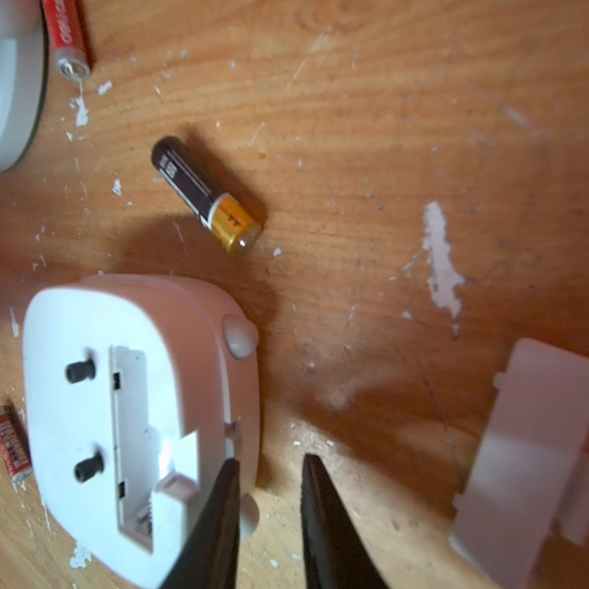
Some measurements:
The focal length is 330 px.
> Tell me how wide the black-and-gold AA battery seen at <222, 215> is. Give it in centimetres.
1.2 centimeters
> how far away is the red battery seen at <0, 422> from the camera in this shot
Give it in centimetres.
22.3 centimeters
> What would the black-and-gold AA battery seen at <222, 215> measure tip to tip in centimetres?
5.0 centimeters
